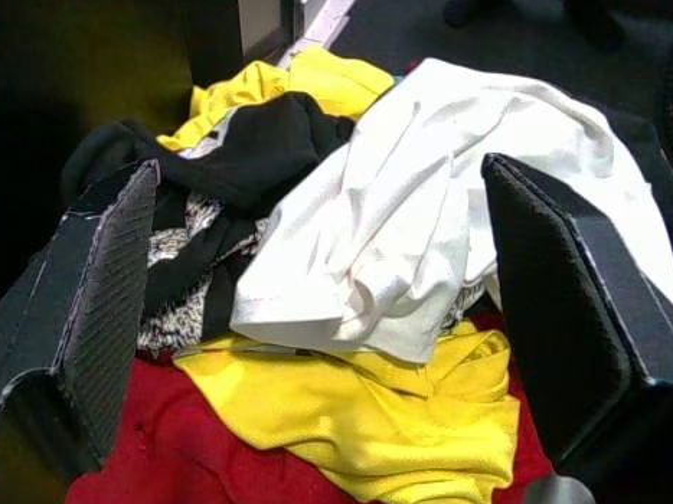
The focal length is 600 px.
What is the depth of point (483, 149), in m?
0.294
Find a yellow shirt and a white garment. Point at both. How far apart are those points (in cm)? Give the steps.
Yellow shirt: pixel (409, 437), depth ≈ 29.1 cm
White garment: pixel (373, 244), depth ≈ 27.2 cm
Gap in the image plane ≈ 10.0 cm
Depth gap = 29.1 − 27.2 = 1.9 cm
Distance = √(gap in the image plane² + depth gap²) = √(10.0² + 1.9²) = 10.2 cm
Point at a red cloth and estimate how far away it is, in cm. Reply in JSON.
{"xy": [176, 462], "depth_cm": 30.3}
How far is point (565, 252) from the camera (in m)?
0.081
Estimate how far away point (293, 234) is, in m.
0.277
